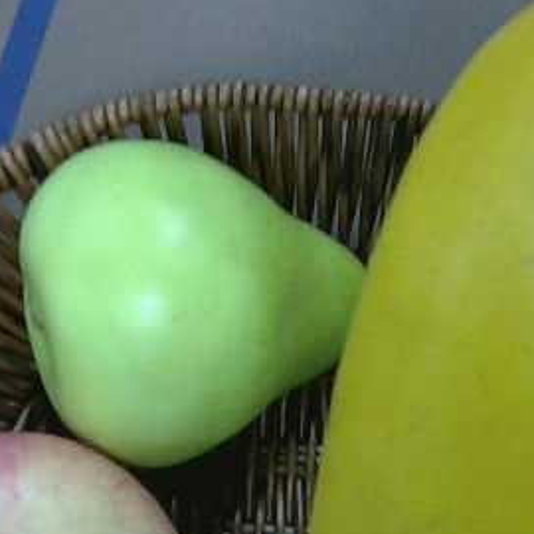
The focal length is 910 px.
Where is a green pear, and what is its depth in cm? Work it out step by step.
Position in the image: (182, 301)
Opposite edges: (26, 214), (283, 391)
Apparent size = sqrt((283 - 26)^2 + (391 - 214)^2) = 312 px
True size ≈ 6.9 cm
Depth = focal length * true size / apparent size = 910 * 6.9 / 312 = 20.1 cm
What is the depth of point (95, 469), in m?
0.195
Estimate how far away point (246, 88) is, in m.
0.230
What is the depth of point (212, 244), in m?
0.190
